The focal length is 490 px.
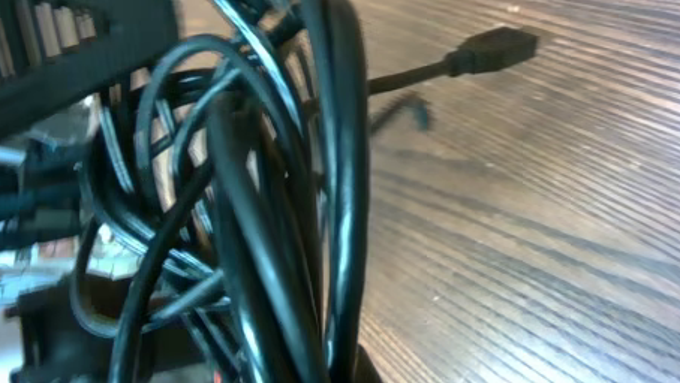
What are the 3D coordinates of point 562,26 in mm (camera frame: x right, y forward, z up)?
(103, 226, 77)

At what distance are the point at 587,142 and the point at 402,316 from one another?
0.146 metres

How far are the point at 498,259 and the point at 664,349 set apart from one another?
0.079m

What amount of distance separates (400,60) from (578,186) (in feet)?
0.426

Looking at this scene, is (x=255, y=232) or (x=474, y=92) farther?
(x=474, y=92)

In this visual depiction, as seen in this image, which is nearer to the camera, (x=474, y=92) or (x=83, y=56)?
(x=83, y=56)

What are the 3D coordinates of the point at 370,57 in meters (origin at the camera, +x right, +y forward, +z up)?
(0.020, 0.316, 0.087)

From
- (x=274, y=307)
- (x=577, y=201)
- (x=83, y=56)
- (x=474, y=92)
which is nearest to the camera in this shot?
(x=274, y=307)

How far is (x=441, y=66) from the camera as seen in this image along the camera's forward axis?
0.267 metres

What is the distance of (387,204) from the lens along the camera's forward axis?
307 mm

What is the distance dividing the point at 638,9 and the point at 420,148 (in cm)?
12.5

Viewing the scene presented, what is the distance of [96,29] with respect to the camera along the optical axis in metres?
0.120

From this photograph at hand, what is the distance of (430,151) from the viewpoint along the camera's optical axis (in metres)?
0.282

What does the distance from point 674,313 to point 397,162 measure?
0.158 meters

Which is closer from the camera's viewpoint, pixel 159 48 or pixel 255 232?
pixel 255 232

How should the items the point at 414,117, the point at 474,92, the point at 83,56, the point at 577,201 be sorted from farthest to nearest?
the point at 414,117 → the point at 474,92 → the point at 577,201 → the point at 83,56

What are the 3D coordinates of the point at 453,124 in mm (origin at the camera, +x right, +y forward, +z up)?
(63, 271, 37)

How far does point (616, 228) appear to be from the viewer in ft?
0.691

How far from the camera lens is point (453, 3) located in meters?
0.270

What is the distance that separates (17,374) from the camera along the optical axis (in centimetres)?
30.4

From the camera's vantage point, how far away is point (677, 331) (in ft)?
0.637

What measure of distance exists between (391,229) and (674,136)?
0.156m

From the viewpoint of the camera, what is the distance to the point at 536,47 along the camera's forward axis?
235 millimetres
